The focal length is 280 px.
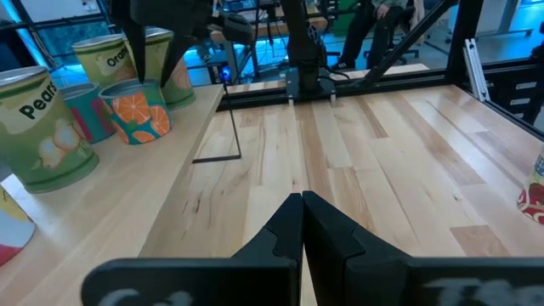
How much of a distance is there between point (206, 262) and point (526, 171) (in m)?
0.538

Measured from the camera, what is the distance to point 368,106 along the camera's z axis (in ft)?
2.149

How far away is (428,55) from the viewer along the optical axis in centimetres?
320.4

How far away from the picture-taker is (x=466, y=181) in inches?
16.08

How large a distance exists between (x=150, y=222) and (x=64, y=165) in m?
0.121

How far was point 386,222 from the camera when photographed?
364 mm

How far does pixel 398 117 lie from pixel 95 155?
555mm

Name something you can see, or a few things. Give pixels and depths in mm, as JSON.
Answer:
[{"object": "orange-and-teal can", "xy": [139, 118], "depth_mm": 301}, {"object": "teal-and-pink can", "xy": [85, 110], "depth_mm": 313}, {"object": "yellow-green can", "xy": [107, 55], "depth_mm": 355}, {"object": "pear-label can", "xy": [42, 127], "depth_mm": 233}, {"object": "shelf", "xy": [157, 161], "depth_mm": 276}]

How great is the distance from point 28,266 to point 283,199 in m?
0.302

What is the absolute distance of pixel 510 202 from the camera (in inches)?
14.38

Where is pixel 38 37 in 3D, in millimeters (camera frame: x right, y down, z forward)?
(-3055, -1531, 3526)

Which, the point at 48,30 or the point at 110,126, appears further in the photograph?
the point at 48,30

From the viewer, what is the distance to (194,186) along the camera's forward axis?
0.481 meters

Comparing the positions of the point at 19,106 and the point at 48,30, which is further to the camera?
the point at 48,30

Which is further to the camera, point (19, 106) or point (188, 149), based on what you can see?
point (188, 149)

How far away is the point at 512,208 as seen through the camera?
0.357 meters

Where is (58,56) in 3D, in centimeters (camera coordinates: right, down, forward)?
(-295.0, -135.7, 370.9)

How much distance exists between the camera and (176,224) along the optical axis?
408mm
